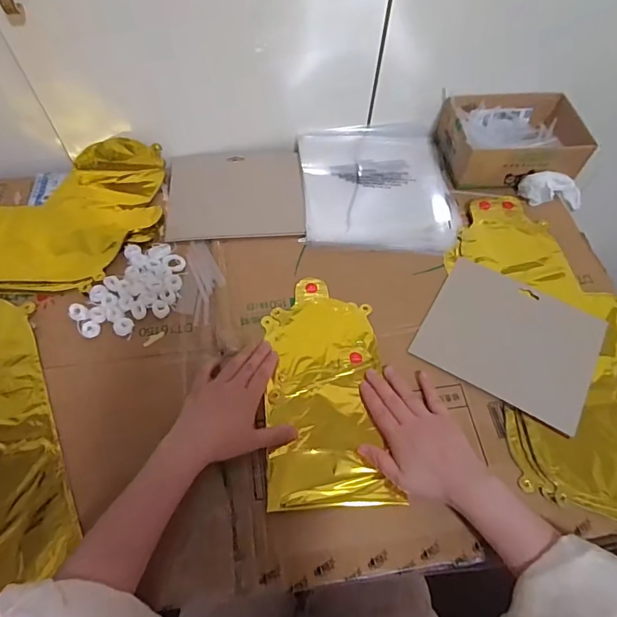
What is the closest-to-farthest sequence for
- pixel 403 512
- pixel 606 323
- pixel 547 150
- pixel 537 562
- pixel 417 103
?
pixel 537 562 < pixel 403 512 < pixel 606 323 < pixel 547 150 < pixel 417 103

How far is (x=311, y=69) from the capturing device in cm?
63.0

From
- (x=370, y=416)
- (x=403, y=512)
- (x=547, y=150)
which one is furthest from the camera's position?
(x=547, y=150)

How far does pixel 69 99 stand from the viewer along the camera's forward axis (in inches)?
22.88

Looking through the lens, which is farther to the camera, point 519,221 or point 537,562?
point 519,221

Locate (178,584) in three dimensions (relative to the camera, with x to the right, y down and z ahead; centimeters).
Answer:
(-12.6, 26.5, 42.4)

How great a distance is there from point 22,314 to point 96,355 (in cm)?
11.0

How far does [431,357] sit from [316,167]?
0.333 metres

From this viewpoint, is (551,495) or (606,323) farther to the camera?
(606,323)

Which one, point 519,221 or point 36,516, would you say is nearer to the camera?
point 36,516

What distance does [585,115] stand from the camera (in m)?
1.199

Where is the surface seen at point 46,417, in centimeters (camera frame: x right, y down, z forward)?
(-28.5, 11.9, 47.3)

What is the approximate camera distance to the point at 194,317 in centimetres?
54.5

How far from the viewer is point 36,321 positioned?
0.529m

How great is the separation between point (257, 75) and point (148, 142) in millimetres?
185

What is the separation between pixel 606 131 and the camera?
118.5cm

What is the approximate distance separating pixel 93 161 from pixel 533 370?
69.7 cm

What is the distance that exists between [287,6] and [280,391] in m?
0.483

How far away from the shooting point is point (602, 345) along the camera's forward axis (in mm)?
553

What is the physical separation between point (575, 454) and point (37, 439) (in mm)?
573

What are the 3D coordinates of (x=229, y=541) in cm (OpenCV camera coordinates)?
(-7.8, 22.9, 43.3)

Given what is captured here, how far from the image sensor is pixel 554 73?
1.192m

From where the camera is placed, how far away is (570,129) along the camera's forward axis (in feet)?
2.212
